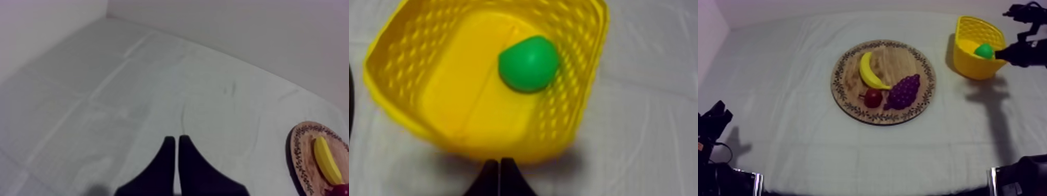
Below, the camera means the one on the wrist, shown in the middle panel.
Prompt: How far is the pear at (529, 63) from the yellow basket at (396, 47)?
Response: 13.2 cm

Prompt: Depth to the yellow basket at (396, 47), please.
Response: 23.1 cm

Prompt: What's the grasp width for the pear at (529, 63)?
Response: 6.6 cm

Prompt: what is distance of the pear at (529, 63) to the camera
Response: 26.2 cm

